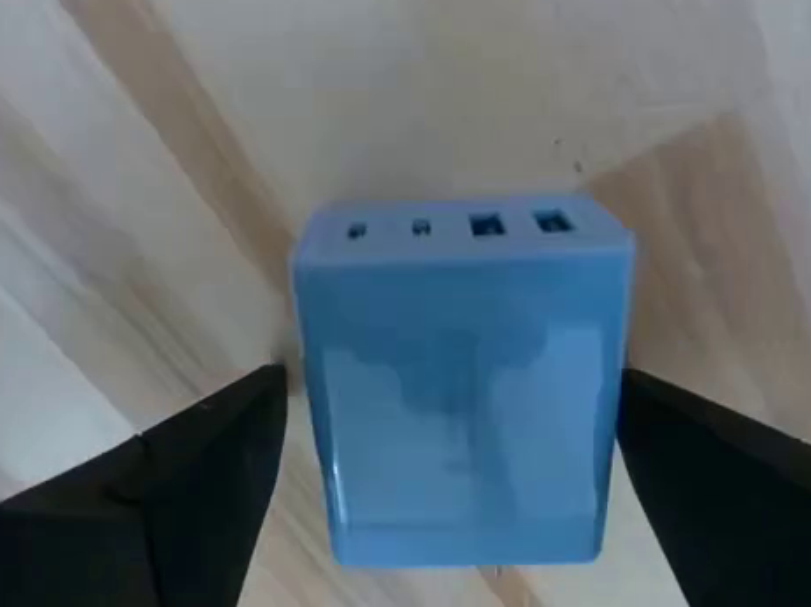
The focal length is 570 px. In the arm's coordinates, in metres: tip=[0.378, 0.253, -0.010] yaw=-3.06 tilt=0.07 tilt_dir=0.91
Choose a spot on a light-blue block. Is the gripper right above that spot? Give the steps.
Light-blue block: pixel (459, 388)
Where the gripper would land: (453, 393)
Error right in the picture ~ -0.001 m
Error up in the picture ~ 0.018 m
Picture right, in the arm's axes = (cos(yaw), sin(yaw)) = (cos(-3.06), sin(-3.06)) = (-0.997, -0.082)
Picture up, in the arm's axes = (-sin(yaw), cos(yaw)) = (0.082, -0.997)
Move = error right * picture right + error up * picture up = -0.001 * (-0.997, -0.082) + 0.018 * (0.082, -0.997) = (0.002, -0.018) m
New position = tip + move = (0.378, 0.253) + (0.002, -0.018) = (0.380, 0.235) m
Distance to move = sqrt(0.002**2 + (-0.018)**2) = 0.018 m
Lined up (within 0.02 m)? 0.018 < 0.02, so yes
